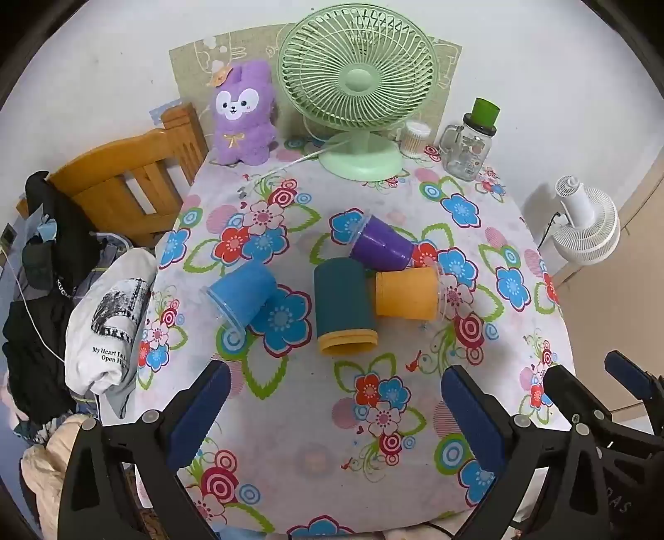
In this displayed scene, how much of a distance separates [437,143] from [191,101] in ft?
1.960

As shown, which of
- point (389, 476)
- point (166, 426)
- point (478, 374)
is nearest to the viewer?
point (166, 426)

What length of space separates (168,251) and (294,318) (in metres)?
0.257

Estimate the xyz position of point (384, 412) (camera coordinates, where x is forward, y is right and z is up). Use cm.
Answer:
(27.3, 6.0, -14.6)

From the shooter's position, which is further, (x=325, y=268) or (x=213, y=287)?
(x=325, y=268)

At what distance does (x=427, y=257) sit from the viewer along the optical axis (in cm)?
37.3

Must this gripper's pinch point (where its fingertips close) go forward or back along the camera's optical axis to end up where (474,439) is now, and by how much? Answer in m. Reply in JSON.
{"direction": "back", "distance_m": 0.057}

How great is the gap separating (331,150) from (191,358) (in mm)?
447

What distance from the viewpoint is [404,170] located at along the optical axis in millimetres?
474

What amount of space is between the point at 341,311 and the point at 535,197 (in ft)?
2.904

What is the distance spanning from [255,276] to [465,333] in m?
0.289

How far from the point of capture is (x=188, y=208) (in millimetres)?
412

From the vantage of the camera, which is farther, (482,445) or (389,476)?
(389,476)

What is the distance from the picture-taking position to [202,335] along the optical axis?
30.7 centimetres

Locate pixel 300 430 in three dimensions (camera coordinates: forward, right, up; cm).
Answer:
(26.1, -4.0, -16.3)

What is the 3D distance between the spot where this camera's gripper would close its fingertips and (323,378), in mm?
176

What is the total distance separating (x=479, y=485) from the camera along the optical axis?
0.719 ft

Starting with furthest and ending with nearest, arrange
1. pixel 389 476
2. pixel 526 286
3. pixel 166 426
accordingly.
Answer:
pixel 526 286 > pixel 389 476 > pixel 166 426

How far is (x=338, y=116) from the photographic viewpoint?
30.8cm

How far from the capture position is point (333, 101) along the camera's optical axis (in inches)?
11.03

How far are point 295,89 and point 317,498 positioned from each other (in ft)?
1.743

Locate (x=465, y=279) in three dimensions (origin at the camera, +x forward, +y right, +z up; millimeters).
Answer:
(359, 204, 15)

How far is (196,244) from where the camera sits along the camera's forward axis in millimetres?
374

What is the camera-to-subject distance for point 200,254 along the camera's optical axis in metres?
0.365

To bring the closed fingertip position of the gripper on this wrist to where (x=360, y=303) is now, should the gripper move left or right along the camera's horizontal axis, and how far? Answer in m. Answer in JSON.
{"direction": "right", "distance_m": 0.029}

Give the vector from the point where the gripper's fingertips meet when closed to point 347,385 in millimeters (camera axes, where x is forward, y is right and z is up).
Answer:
(157, 16, -80)

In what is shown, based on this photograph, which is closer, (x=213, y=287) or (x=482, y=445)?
(x=482, y=445)
